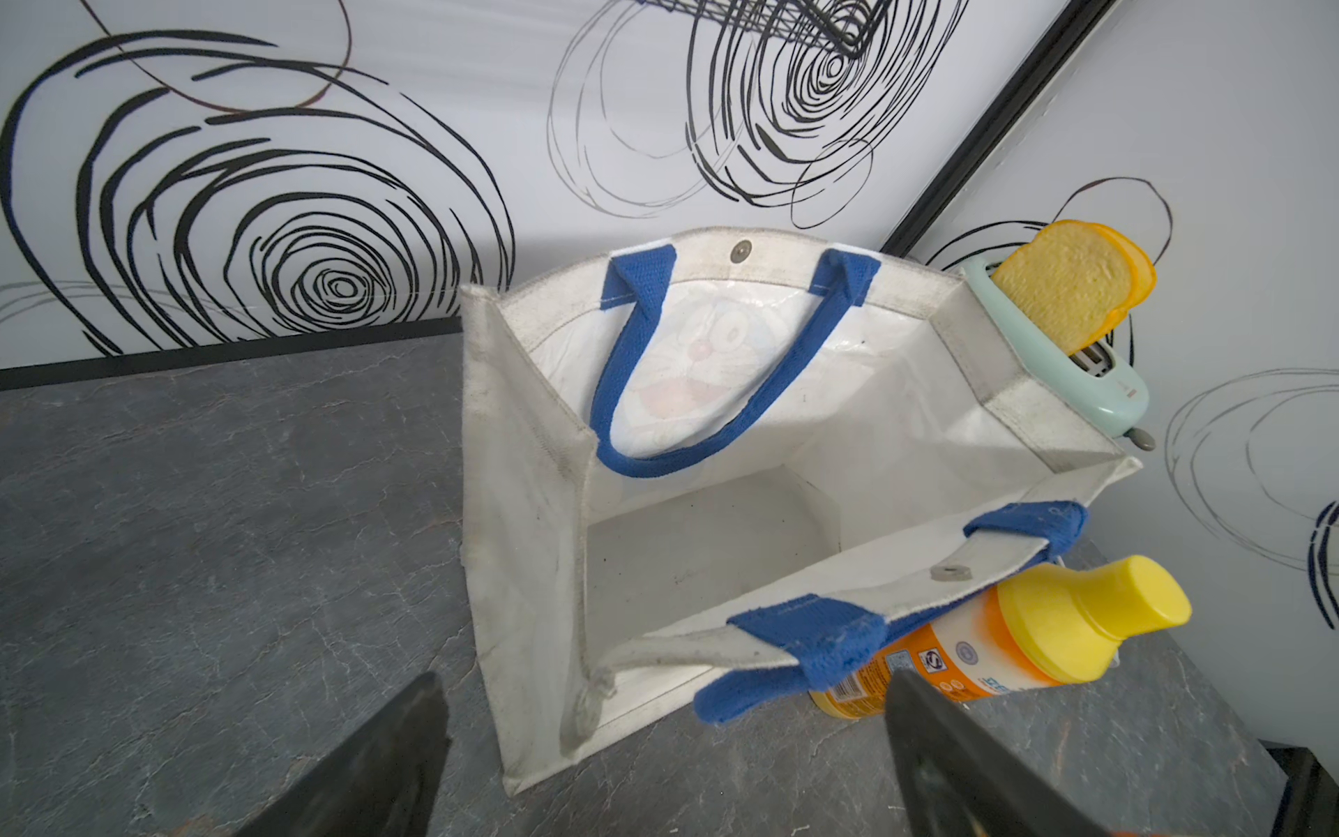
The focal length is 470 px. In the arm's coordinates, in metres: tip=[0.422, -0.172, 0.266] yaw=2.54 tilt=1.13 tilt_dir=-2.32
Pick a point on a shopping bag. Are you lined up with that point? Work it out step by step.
Shopping bag: at (833, 406)
Spot straight below the gripper: (538, 759)
Gap right in the picture ≈ 0.195 m
Gap up in the picture ≈ 0.228 m
Picture right, in the arm's axes = (cos(yaw), sin(yaw)) = (cos(2.54), sin(2.54)) = (-0.824, 0.566)
Picture up, in the arm's axes = (-sin(yaw), cos(yaw)) = (-0.566, -0.824)
Move = gap right · picture right + gap up · picture up = 0.195 · (-0.824, 0.566) + 0.228 · (-0.566, -0.824) = (-0.290, -0.078) m
New position = tip + move = (0.422, -0.172) + (-0.290, -0.078) = (0.132, -0.250) m
Distance to move = √((-0.290)² + (-0.078)²) = 0.300 m
Lined up (within 0.02 m)? 0.300 ≥ 0.02, so no
